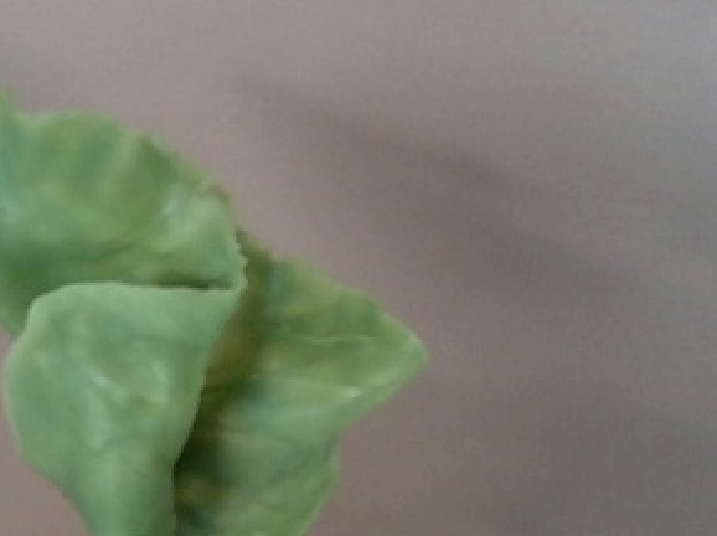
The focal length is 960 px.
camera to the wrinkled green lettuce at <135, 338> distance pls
12.7 cm
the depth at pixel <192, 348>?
13.0 cm
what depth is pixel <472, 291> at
34.7 cm
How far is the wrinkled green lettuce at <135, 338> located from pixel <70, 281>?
1.4 cm
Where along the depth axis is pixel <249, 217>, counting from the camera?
33.6 cm
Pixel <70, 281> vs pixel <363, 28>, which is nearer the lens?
Pixel <70, 281>
